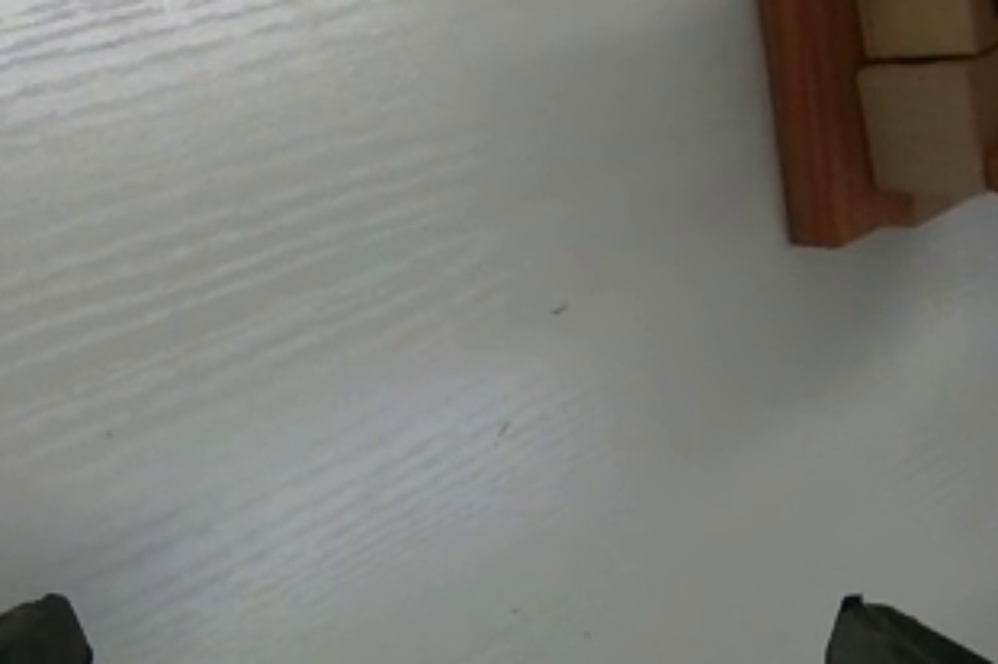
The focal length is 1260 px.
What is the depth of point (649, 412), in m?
0.291
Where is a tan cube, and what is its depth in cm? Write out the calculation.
Position in the image: (938, 117)
Endpoints: (946, 63), (978, 193)
Span in the image = sqrt((978 - 946)^2 + (193 - 63)^2) = 134 px
Physical span: about 3.0 cm
Depth = focal length * physical span / span in the image = 1260 * 3.0 / 134 = 28.2 cm
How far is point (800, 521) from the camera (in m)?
0.333
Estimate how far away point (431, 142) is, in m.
0.241
